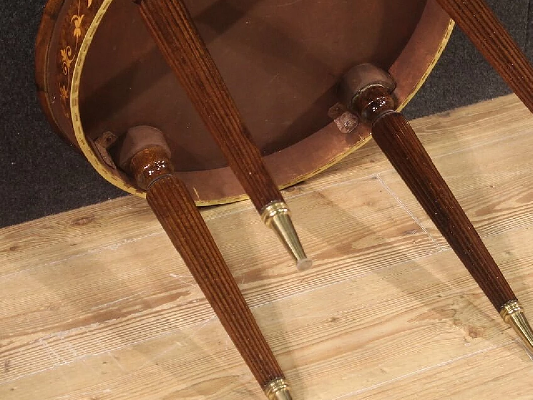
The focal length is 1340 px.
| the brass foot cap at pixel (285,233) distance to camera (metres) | 1.6 |
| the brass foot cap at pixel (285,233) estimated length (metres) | 0.1 |
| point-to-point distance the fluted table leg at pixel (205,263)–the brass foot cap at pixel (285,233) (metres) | 0.2 |
